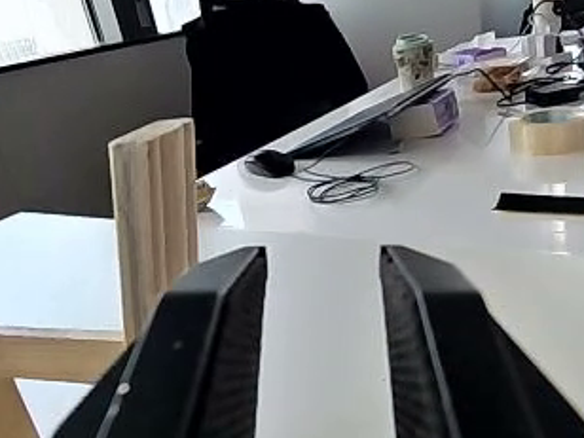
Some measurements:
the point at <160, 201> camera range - 19.8 centimeters
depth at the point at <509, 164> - 71.3 centimeters
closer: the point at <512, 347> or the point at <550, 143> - the point at <512, 347>
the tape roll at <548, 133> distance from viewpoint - 71.0 centimeters
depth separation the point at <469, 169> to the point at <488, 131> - 12.9 centimeters
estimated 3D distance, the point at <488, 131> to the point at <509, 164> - 16.0 centimeters
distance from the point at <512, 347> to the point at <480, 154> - 75.4 centimeters
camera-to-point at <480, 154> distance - 77.4 centimeters
